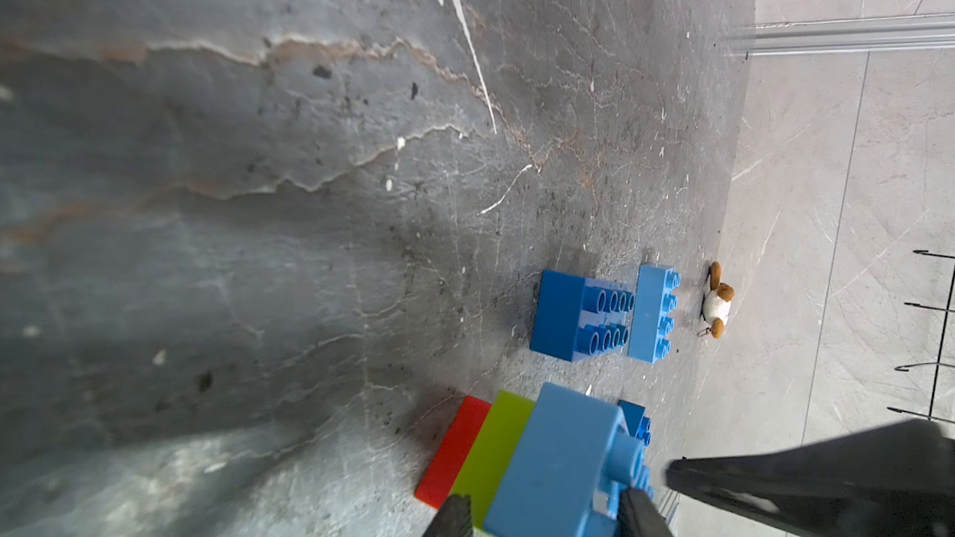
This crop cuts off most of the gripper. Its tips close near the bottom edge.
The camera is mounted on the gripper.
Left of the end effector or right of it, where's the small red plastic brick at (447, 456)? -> Left
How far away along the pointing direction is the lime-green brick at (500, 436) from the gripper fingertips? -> 2.3 centimetres
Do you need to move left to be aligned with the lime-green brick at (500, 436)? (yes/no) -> Yes
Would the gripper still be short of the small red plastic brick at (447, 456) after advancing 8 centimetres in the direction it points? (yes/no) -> No
